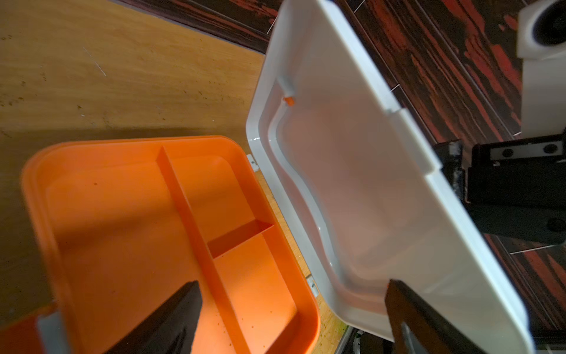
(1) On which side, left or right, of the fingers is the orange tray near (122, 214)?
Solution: Looks like left.
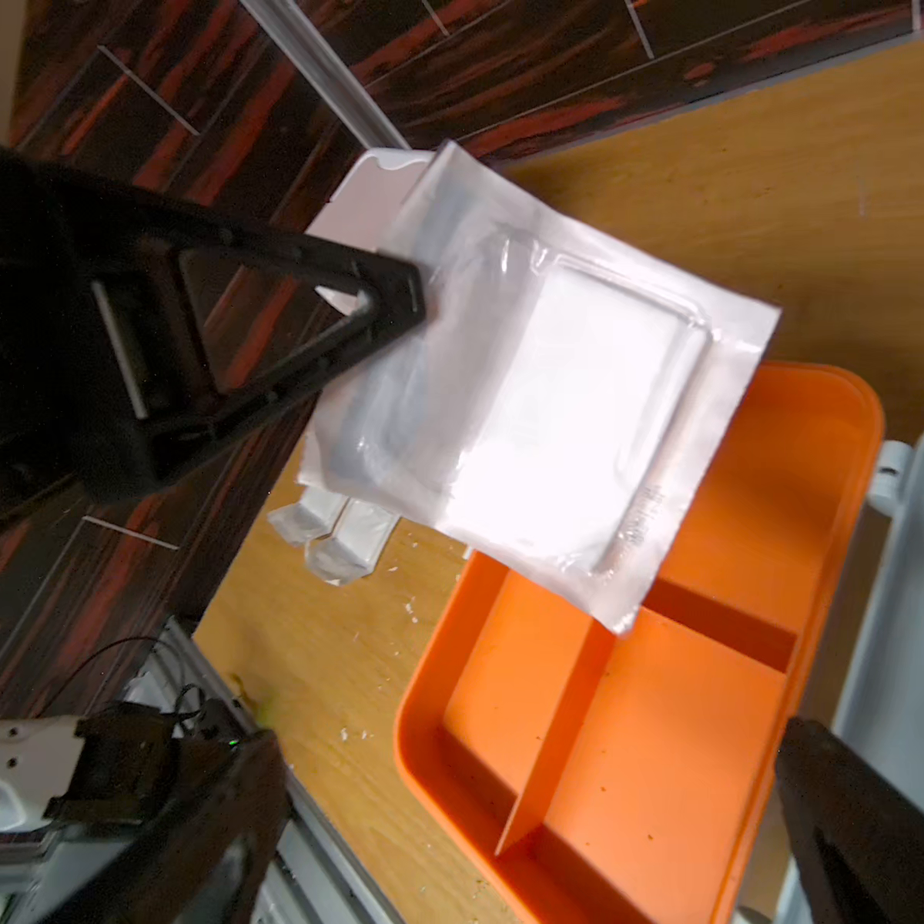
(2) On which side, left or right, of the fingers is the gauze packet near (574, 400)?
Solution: Looks like right.
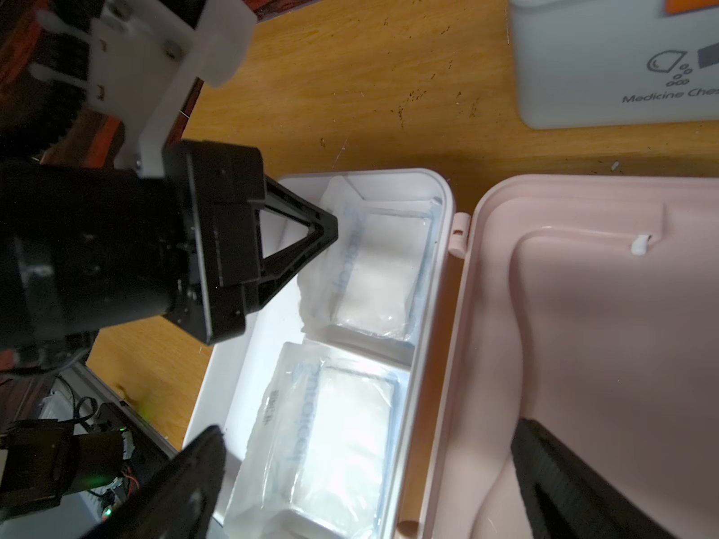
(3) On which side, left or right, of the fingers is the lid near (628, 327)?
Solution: Looks like right.
